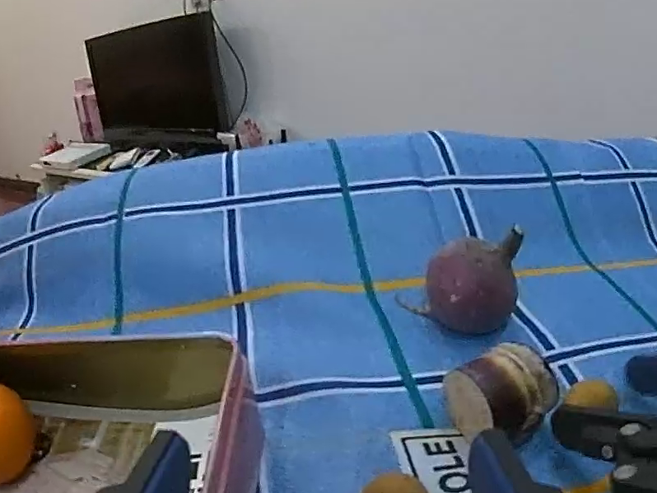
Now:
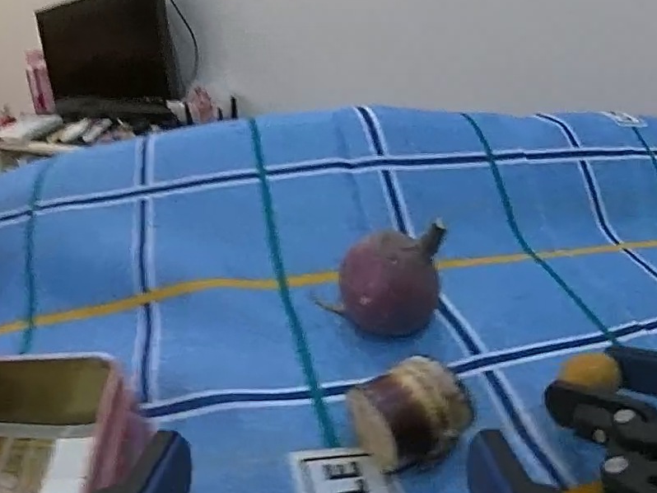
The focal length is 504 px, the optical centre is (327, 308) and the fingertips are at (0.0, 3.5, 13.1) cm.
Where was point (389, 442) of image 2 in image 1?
[486, 417]
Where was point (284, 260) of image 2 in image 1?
[369, 267]
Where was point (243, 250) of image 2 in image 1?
[330, 257]
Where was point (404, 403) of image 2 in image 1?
[499, 381]
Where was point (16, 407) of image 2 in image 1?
[113, 392]
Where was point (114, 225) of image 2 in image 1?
[202, 231]
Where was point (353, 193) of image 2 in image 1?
[430, 208]
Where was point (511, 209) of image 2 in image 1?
[572, 226]
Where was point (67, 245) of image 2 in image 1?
[155, 248]
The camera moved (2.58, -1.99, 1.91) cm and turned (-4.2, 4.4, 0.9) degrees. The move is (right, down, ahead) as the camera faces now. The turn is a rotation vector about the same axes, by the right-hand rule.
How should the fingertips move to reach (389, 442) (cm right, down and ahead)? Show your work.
Match in image 1: (486, 417)
Lens distortion: small
With the camera's turn undone = (486, 417) rotated by (4.2, -4.4, -0.9) degrees = (444, 375)
Disparity in y = 375 - 442 = -67 px
Pixels from centre = 375 - 308 = 67 px
Depth = (focal length × move down - pixels from centre × move ahead) / disparity = (504 × (-1.99) - 67 × 1.91) / (-67) = (-1002.96 - 127.97) / (-67) = -1130.93 / (-67) = 16.9 cm
Right of the camera = (x - centre x) × depth / focal length = (389 - 327) × 16.9 / 504 = 2.1 cm
Down from the camera = (y - centre y) × depth / focal length = (442 - 308) × 16.9 / 504 = 4.5 cm
From the fingertips = (right, down, depth) - fingertips = (2.1, 4.5, 16.9) - (0.0, 3.5, 13.1) = (2.1, 1.0, 3.8) cm
Between the fingers? no
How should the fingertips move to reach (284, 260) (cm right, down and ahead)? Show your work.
Match in image 1: (369, 267)
Lens distortion: small
With the camera's turn undone = (369, 267) rotated by (4.2, -4.4, -0.9) degrees = (329, 229)
Disparity in x = 329 - 284 = 45 px
Pixels from centre = 329 - 327 = 2 px
Depth = (focal length × move right - pixels from centre × move ahead) / disparity = (504 × 2.58 - 2 × 1.91) / 45 = (1300.32 - 3.82) / 45 = 1296.5 / 45 = 28.8 cm
Right of the camera = (x - centre x) × depth / focal length = (284 - 327) × 28.8 / 504 = -2.5 cm
Down from the camera = (y - centre y) × depth / focal length = (260 - 308) × 28.8 / 504 = -2.7 cm
From the fingertips = (right, down, depth) - fingertips = (-2.5, -2.7, 28.8) - (0.0, 3.5, 13.1) = (-2.5, -6.2, 15.7) cm
Between the fingers? no
